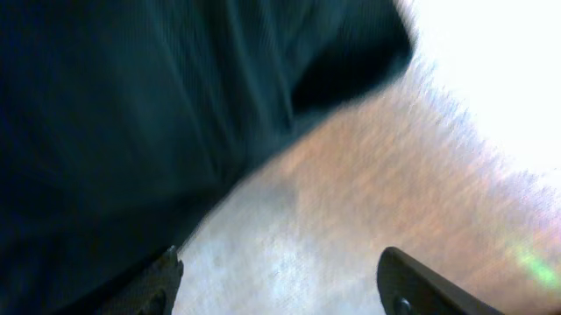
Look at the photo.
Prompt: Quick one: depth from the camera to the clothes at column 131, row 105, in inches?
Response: 4.1 in.

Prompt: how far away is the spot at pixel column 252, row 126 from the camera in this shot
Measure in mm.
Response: I'd estimate 108 mm.

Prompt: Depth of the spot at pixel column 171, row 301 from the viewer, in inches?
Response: Estimated at 3.5 in.

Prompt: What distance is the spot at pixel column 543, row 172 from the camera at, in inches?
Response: Somewhere near 4.8 in.

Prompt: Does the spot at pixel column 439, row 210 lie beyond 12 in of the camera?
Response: no

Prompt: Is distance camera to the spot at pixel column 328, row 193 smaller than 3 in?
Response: no

